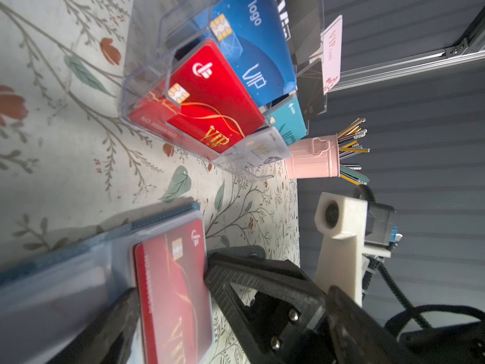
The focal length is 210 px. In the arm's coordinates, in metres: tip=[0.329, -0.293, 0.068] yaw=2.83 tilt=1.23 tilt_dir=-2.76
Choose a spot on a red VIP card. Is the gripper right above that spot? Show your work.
Red VIP card: pixel (169, 257)
Spot straight below the gripper: (160, 288)
Error right in the image ≈ 0.005 m
Error up in the image ≈ 0.014 m
Image right, in the arm's axes = (cos(yaw), sin(yaw)) = (cos(2.83), sin(2.83)) = (-0.952, 0.307)
Image up, in the arm's axes = (-sin(yaw), cos(yaw)) = (-0.307, -0.952)
Move = error right * image right + error up * image up = 0.005 * (-0.952, 0.307) + 0.014 * (-0.307, -0.952) = (-0.009, -0.012) m
Goal = tip + move = (0.329, -0.293) + (-0.009, -0.012) = (0.320, -0.305) m
Length of the move = sqrt((-0.009)^2 + (-0.012)^2) = 0.015 m
Lined up (within 0.02 m)? 0.015 < 0.02, so yes
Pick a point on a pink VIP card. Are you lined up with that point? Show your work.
Pink VIP card: pixel (332, 33)
Spot straight below the gripper: (160, 288)
Error right in the image ≈ 0.086 m
Error up in the image ≈ 0.183 m
Image right, in the arm's axes = (cos(yaw), sin(yaw)) = (cos(2.83), sin(2.83)) = (-0.952, 0.307)
Image up, in the arm's axes = (-sin(yaw), cos(yaw)) = (-0.307, -0.952)
Move = error right * image right + error up * image up = 0.086 * (-0.952, 0.307) + 0.183 * (-0.307, -0.952) = (-0.138, -0.148) m
Goal = tip + move = (0.329, -0.293) + (-0.138, -0.148) = (0.191, -0.441) m
Length of the move = sqrt((-0.138)^2 + (-0.148)^2) = 0.202 m
Lined up (within 0.02 m)? 0.202 >= 0.02, so no
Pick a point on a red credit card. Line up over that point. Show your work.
Red credit card: pixel (218, 116)
Spot straight below the gripper: (160, 288)
Error right in the image ≈ 0.021 m
Error up in the image ≈ 0.097 m
Image right, in the arm's axes = (cos(yaw), sin(yaw)) = (cos(2.83), sin(2.83)) = (-0.952, 0.307)
Image up, in the arm's axes = (-sin(yaw), cos(yaw)) = (-0.307, -0.952)
Move = error right * image right + error up * image up = 0.021 * (-0.952, 0.307) + 0.097 * (-0.307, -0.952) = (-0.050, -0.086) m
Goal = tip + move = (0.329, -0.293) + (-0.050, -0.086) = (0.279, -0.379) m
Length of the move = sqrt((-0.050)^2 + (-0.086)^2) = 0.099 m
Lined up already (within 0.02 m)? 0.099 >= 0.02, so no
